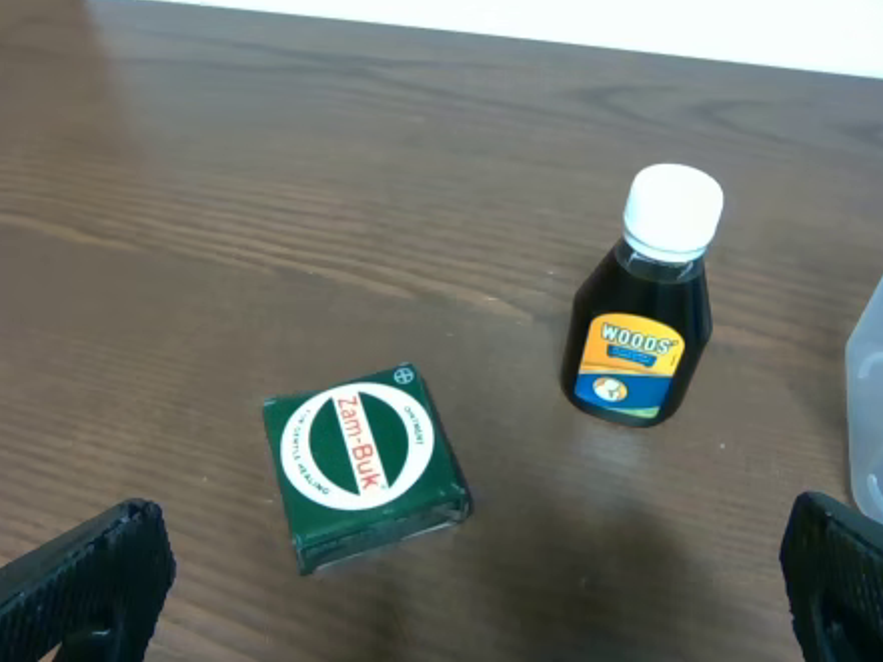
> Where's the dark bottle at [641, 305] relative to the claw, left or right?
Right.
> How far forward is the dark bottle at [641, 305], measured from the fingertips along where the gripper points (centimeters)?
Around 14.1 centimeters.
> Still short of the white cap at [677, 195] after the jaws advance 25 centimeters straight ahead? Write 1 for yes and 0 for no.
0
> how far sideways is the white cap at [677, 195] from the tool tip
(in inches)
Right 2.8 inches.
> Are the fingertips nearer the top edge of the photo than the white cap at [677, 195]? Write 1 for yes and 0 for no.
0.
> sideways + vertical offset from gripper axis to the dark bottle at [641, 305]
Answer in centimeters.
Right 6.6 centimeters, then down 3.2 centimeters.
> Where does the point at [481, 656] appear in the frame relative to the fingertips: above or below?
Below.
